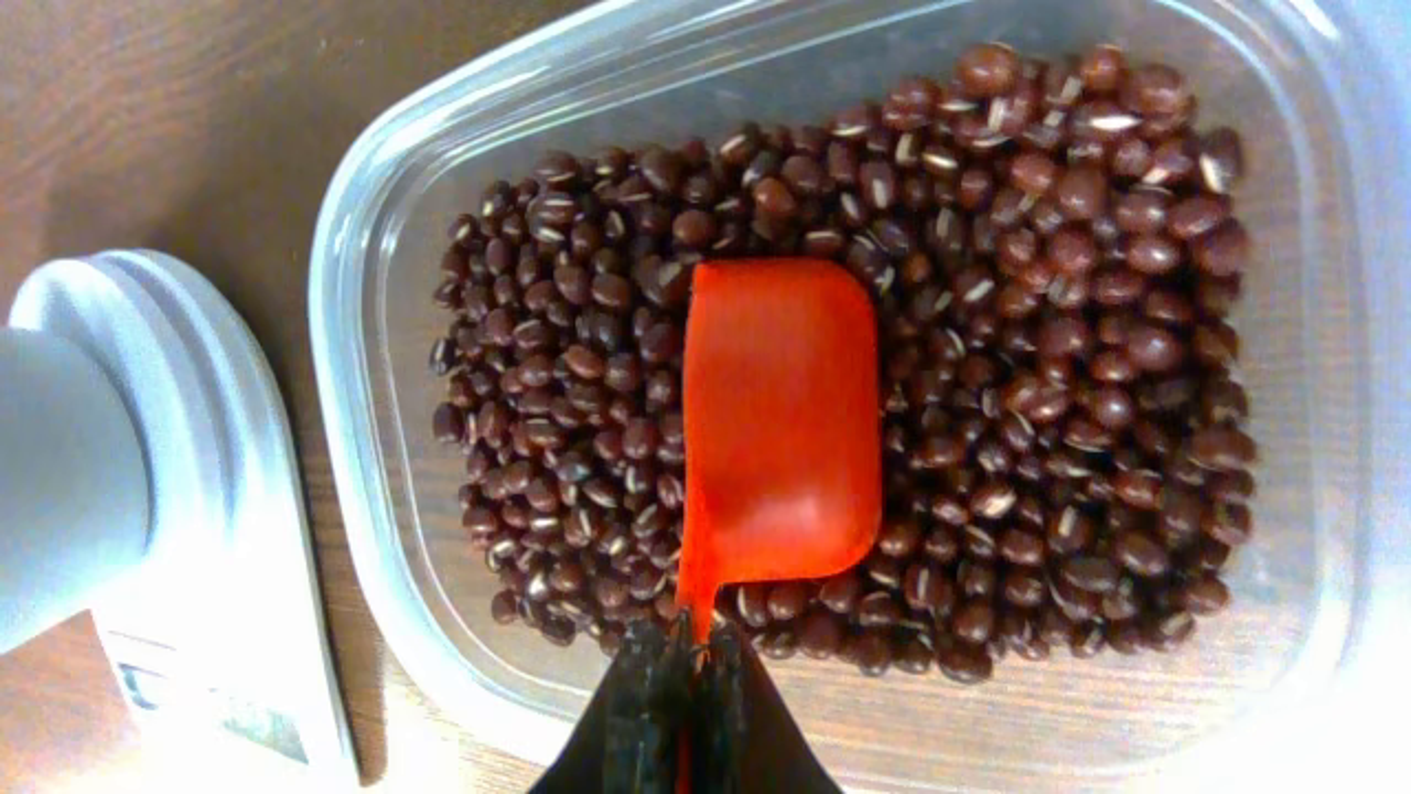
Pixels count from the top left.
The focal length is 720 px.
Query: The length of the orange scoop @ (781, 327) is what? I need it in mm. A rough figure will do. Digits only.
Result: 49
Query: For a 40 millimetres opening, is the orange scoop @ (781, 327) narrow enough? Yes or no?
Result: Yes
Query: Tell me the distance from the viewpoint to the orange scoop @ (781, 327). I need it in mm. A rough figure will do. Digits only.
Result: 106
